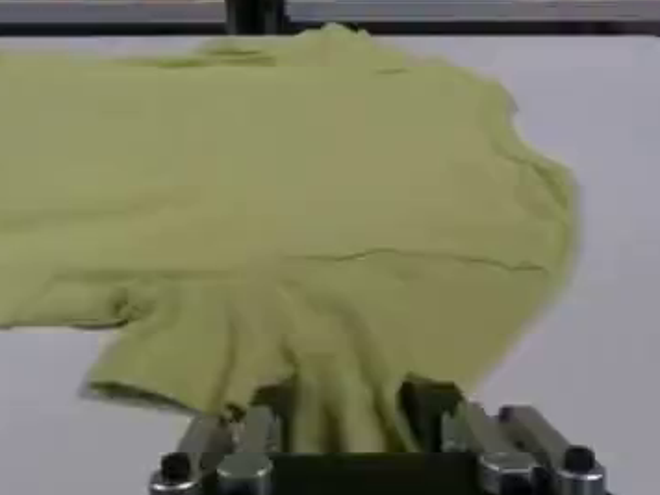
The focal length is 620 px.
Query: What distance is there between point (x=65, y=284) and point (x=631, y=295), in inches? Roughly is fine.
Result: Looks like 10 inches.
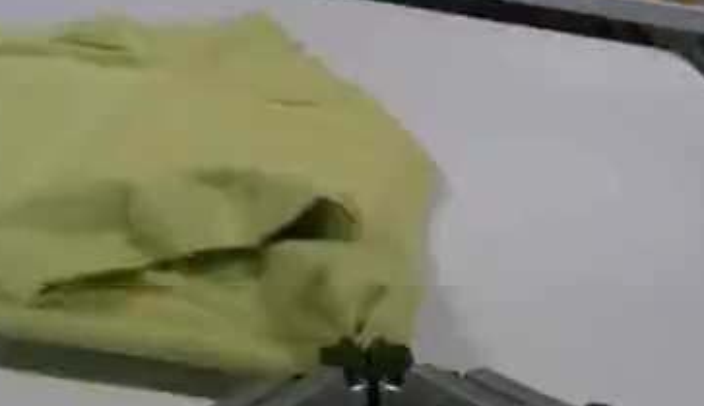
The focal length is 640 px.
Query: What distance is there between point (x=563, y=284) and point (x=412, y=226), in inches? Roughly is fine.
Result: Looks like 3 inches.
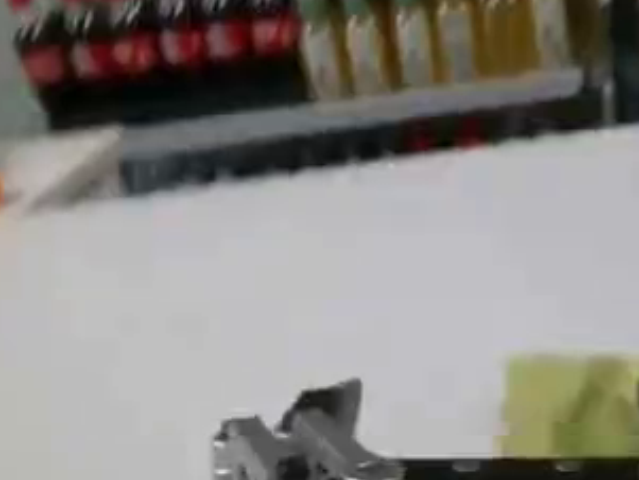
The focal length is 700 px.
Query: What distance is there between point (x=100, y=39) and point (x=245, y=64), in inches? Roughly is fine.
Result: Looks like 8 inches.
